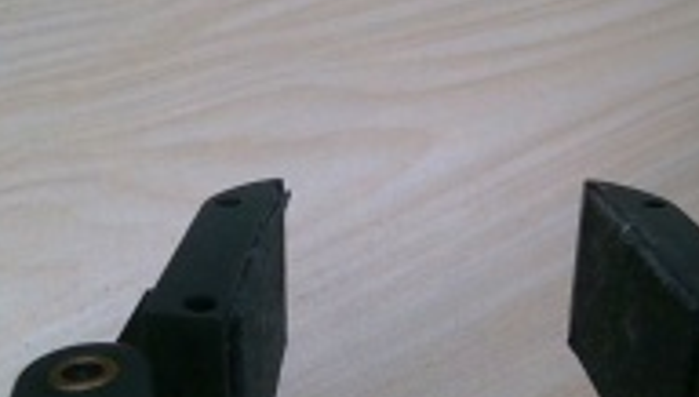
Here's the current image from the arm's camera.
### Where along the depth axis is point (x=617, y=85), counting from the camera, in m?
0.235 m

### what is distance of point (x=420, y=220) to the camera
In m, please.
0.196 m

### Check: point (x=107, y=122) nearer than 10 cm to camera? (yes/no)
no

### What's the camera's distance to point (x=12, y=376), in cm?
15.9 cm

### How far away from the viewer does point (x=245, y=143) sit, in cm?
20.2 cm

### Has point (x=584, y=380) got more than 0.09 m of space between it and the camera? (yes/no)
yes

